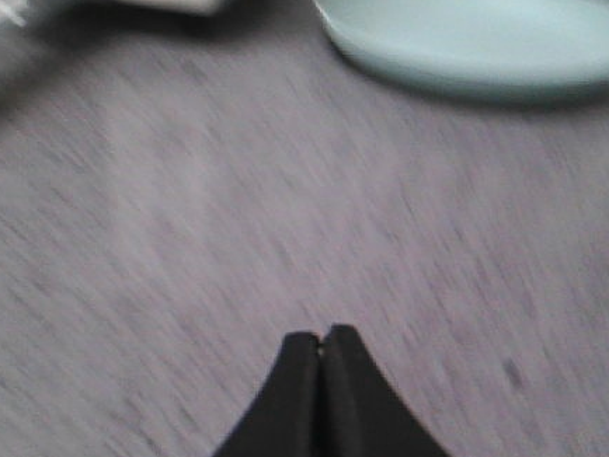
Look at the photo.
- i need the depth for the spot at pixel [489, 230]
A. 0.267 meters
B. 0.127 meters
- A. 0.267 meters
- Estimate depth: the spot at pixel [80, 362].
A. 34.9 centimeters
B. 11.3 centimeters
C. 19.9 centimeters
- C. 19.9 centimeters
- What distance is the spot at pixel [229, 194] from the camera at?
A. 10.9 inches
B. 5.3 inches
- A. 10.9 inches
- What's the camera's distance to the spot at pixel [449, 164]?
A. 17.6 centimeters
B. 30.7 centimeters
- B. 30.7 centimeters
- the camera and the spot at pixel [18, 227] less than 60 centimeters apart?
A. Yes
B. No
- A. Yes
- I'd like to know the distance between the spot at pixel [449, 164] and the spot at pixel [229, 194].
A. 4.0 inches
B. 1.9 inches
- A. 4.0 inches
